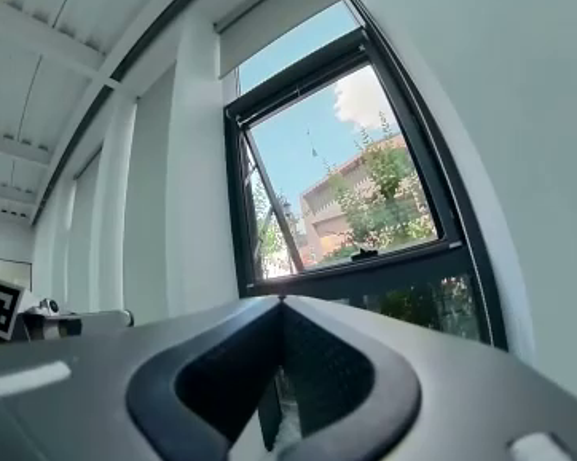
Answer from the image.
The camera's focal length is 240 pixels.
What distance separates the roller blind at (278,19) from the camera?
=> 81.0 cm.
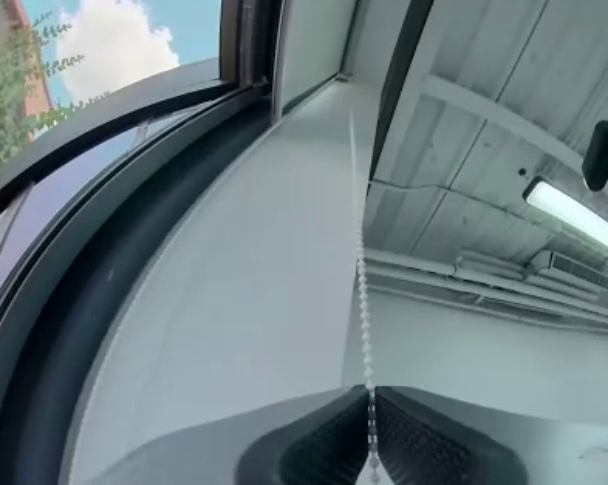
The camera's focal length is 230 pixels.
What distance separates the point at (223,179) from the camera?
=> 35.3 cm.
